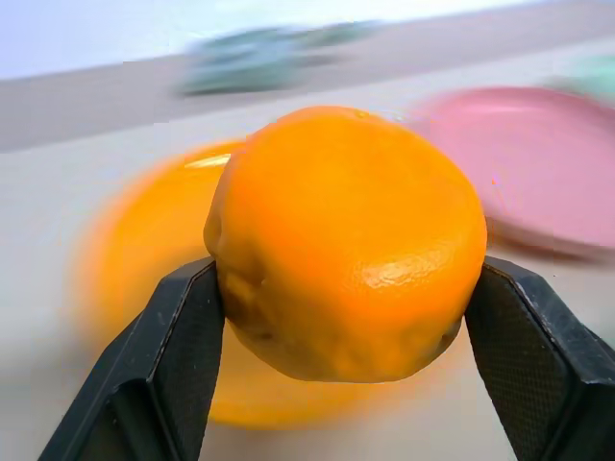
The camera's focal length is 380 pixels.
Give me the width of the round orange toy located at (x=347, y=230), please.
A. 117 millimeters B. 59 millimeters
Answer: B.
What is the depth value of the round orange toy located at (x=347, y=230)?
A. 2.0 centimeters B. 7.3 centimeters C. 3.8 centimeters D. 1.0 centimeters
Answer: B.
